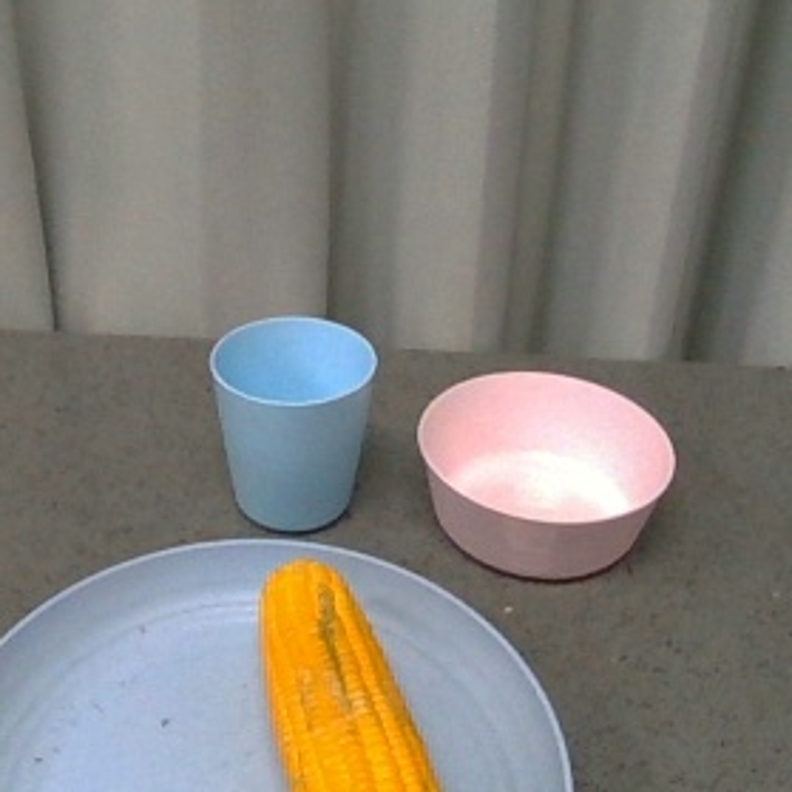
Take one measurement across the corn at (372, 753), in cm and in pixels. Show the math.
Physical size ~ 4.7 cm
Edges: (287, 777), (421, 740)
Size in the image = sqrt((421 - 287)**2 + (777 - 740)**2) = 139 px
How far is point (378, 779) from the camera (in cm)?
36.2
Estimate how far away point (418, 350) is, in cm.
72.2
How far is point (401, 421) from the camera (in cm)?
64.2
